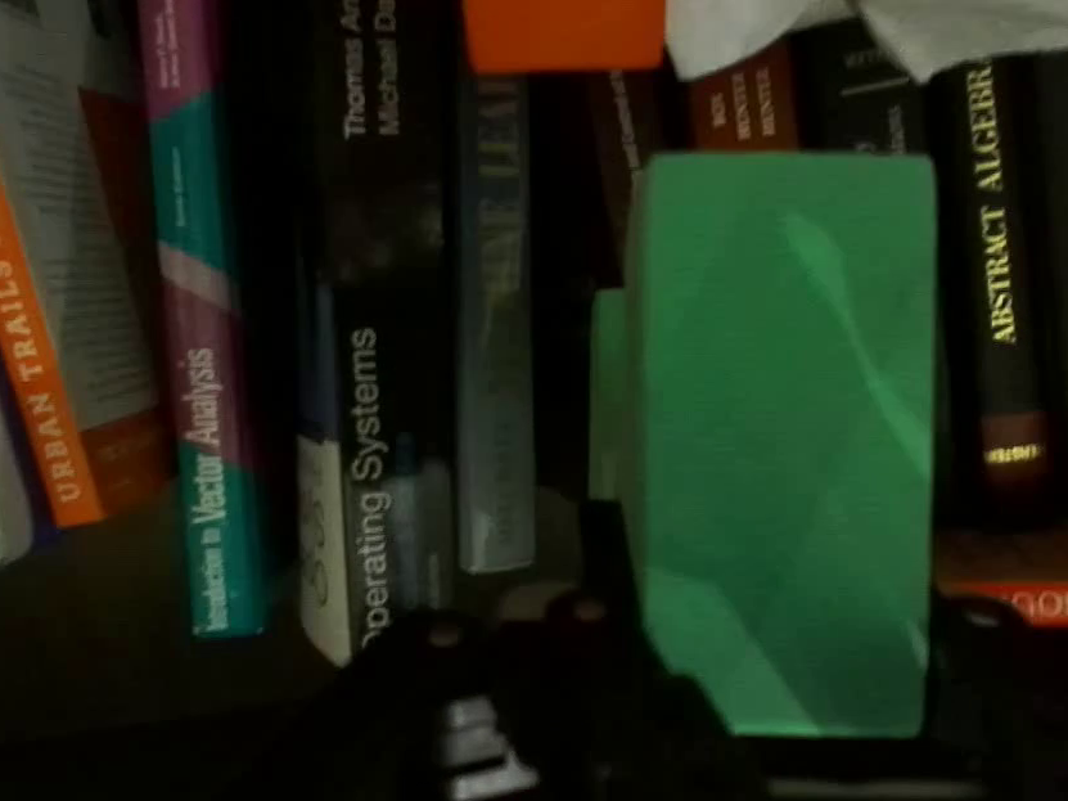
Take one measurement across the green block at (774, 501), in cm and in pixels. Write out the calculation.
True span ≈ 7.5 cm
Edges: (774, 153), (774, 738)
Span in pixels = 738 - 153 = 585 px
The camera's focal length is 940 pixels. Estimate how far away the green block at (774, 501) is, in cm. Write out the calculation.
Distance = focal length × true span / span in pixels = 940 × 7.5 / 585 = 12.1 cm
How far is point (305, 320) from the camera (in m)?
0.286
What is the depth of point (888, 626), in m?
0.121
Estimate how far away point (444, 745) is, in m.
0.111
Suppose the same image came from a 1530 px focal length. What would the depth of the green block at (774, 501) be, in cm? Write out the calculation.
Distance = focal length × true span / span in pixels = 1530 × 7.5 / 585 = 19.6 cm
